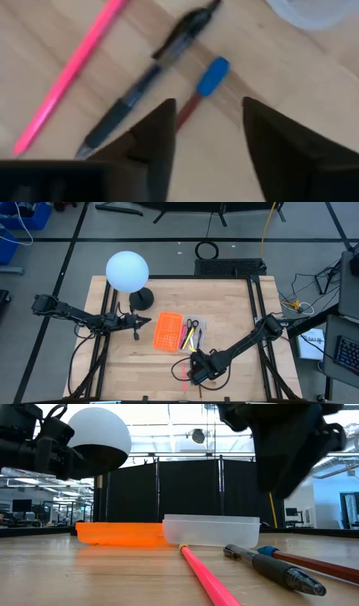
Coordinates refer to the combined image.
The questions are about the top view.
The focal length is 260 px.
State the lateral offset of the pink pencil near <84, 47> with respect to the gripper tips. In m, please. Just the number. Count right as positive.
-0.077
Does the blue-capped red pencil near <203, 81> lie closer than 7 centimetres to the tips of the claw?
Yes
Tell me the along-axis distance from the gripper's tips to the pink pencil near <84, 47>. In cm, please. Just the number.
6.5
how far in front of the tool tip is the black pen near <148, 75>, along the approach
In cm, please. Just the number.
5.5
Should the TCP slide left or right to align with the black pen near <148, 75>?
left
